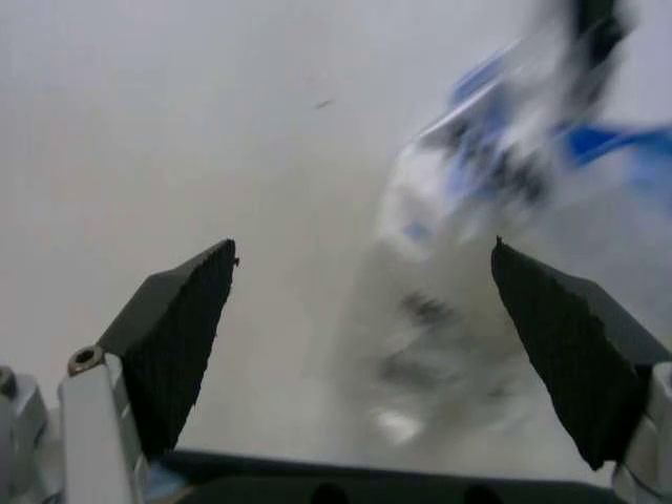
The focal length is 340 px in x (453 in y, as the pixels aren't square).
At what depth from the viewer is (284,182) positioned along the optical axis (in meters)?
0.361

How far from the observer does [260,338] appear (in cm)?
42.5

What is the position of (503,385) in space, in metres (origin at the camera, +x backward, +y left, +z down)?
(-0.448, -0.225, 0.130)

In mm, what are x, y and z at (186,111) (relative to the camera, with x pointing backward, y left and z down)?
(-322, 141, -103)

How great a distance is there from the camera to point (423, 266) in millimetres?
363

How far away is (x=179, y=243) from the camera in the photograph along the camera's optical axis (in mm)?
367

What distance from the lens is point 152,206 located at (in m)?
0.349

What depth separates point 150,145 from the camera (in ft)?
1.076

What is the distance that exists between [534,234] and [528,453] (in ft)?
1.255

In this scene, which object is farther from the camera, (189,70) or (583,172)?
(583,172)

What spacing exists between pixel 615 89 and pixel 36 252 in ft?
2.111

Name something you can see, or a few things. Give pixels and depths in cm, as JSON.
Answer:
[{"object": "blurred bag", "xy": [494, 179], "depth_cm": 34.2}]

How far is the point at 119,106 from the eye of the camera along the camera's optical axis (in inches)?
12.27

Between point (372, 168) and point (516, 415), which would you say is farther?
point (516, 415)

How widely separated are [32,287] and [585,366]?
47.4cm

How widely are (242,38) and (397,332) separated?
0.897 feet

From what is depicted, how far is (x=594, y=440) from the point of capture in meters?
0.080

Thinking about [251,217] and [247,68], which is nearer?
[247,68]
